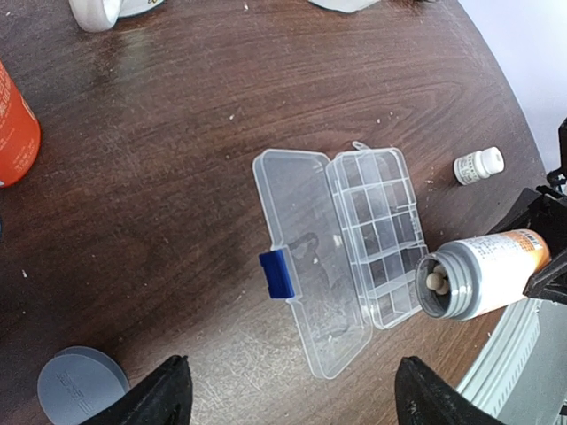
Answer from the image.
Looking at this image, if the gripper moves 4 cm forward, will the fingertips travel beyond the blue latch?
No
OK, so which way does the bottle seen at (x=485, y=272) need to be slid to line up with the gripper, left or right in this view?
Left
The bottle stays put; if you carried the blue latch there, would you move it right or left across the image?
Right
